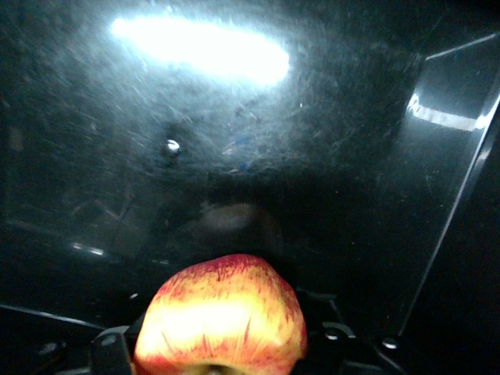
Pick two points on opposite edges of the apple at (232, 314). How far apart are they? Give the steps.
Real size ~ 6.0 cm
Opposite edges: (145, 314), (301, 314)
Size in pixels = 301 - 145 = 156 px
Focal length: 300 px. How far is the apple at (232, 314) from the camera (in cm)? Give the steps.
Depth = focal length * real size / size in pixels = 300 * 6.0 / 156 = 11.5 cm
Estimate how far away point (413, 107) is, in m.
0.143
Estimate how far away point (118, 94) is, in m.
0.141
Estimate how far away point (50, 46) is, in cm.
13.7
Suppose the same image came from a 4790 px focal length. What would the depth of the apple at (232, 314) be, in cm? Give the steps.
Depth = focal length * real size / size in pixels = 4790 * 6.0 / 156 = 184.2 cm
